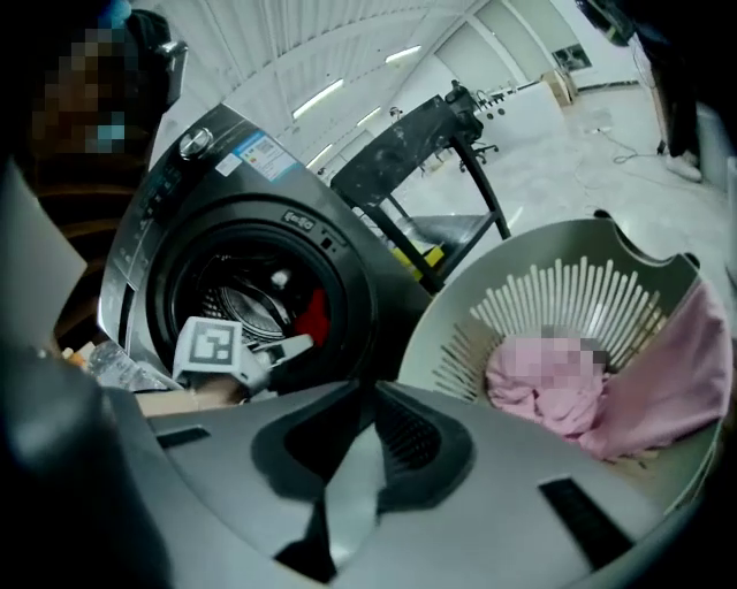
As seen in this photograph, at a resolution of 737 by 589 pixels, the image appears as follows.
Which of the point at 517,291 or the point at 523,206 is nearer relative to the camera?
the point at 517,291

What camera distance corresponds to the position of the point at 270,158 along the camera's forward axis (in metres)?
0.230

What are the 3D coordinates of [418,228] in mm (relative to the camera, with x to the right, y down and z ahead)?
(292, -431, 1043)

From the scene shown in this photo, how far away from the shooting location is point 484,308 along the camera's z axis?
26.8 centimetres

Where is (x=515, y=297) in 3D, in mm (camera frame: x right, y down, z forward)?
(249, 3, 253)

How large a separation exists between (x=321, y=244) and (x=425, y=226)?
862 millimetres

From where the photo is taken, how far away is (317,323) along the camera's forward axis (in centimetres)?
41.0

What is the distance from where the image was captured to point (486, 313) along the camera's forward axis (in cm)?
27.4

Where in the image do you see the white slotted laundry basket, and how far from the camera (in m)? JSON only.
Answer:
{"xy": [494, 300], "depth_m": 0.261}

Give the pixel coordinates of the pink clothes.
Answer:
(554, 387)

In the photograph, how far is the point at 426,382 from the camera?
0.224m

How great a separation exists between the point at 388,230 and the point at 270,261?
1.710 ft

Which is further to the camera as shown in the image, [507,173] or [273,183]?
[507,173]

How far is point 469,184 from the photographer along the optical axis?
5.533 feet

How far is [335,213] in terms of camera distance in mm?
305

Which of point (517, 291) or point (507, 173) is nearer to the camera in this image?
point (517, 291)

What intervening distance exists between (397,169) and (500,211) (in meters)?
0.522

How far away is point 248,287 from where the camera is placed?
2.073 ft

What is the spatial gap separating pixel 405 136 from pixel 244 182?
1.506 ft
